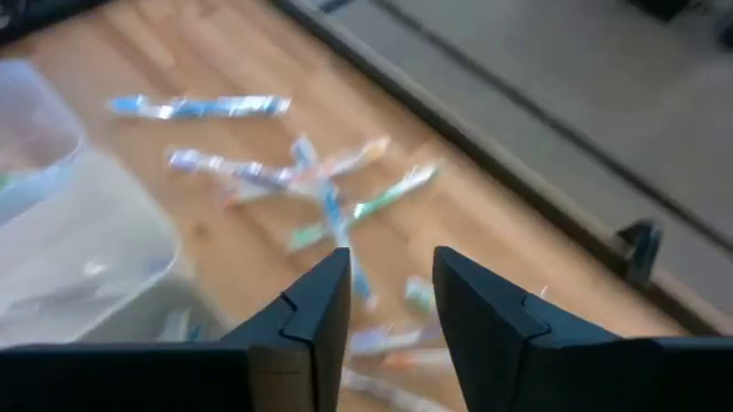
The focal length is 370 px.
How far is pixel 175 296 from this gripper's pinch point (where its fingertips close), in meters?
0.24

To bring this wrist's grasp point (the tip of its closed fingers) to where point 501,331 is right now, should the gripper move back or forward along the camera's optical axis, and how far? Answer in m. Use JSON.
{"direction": "back", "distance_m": 0.041}

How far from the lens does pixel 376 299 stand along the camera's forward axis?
1.179ft

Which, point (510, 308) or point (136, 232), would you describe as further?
point (136, 232)

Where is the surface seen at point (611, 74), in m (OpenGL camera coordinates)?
(1.222, 0.631, -1.832)

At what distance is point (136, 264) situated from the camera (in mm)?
344

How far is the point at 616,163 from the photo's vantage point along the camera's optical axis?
1.58 metres

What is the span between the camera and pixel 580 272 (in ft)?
1.29

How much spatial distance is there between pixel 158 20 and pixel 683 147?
2.07 metres

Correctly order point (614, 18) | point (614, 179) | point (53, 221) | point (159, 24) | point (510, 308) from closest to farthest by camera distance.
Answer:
point (510, 308), point (53, 221), point (159, 24), point (614, 179), point (614, 18)

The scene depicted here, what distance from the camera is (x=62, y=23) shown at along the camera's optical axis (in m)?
0.48

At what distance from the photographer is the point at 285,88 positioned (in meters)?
0.47

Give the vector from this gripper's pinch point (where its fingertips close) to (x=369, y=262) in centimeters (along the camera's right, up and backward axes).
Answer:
(-0.6, -4.2, -26.7)

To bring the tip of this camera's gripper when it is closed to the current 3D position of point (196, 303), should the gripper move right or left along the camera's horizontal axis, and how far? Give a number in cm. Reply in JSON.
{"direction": "left", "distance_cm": 14.7}

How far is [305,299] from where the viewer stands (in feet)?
0.24

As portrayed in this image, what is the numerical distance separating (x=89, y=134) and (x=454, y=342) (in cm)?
47.0

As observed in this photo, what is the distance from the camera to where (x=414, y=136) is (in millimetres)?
456

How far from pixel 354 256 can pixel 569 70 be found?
1.90m

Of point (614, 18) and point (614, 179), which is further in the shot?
point (614, 18)

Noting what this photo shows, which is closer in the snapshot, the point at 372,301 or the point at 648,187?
the point at 372,301

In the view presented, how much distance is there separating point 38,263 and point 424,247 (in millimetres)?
365

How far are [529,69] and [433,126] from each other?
5.239 feet

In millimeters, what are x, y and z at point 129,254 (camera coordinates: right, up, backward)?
(-221, -50, -349)

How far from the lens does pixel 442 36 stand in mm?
1831

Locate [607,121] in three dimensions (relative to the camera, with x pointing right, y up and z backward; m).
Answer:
(1.105, 0.365, -1.682)

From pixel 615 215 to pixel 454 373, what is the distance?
1.44 metres

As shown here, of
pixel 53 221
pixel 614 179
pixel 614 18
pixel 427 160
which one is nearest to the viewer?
pixel 53 221
